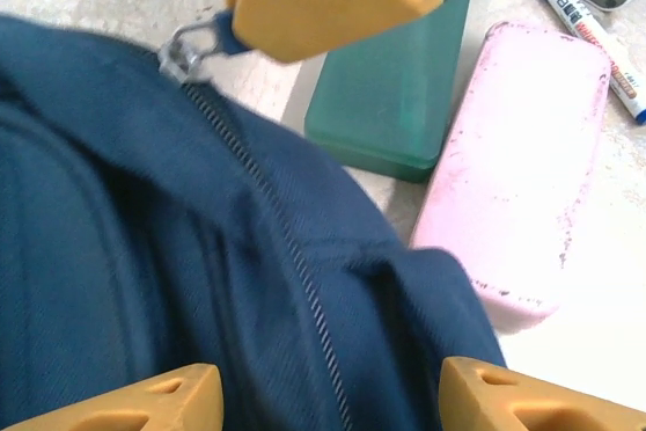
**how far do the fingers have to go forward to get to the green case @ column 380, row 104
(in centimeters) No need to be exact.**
16 centimeters.

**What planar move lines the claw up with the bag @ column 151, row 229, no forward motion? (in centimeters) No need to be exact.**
4 centimeters to the left and 2 centimeters up.

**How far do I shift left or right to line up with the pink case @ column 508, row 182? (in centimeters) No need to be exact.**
8 centimeters to the right.

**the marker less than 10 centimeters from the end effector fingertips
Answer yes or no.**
No.

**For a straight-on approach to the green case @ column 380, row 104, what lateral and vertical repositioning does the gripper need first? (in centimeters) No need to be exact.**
3 centimeters to the right and 2 centimeters up.

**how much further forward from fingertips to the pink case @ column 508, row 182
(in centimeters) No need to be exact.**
12 centimeters.

